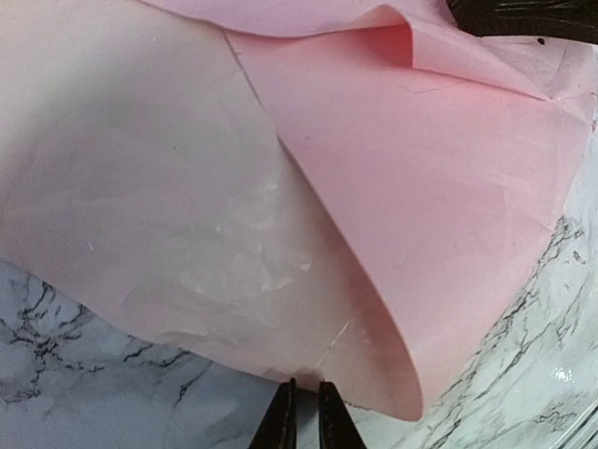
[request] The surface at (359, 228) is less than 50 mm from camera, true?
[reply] no
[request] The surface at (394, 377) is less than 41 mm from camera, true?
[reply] no
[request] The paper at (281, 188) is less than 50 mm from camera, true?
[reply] no
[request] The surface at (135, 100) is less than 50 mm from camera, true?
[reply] no
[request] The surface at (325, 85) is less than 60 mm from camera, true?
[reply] no
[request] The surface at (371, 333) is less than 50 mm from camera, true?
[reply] no
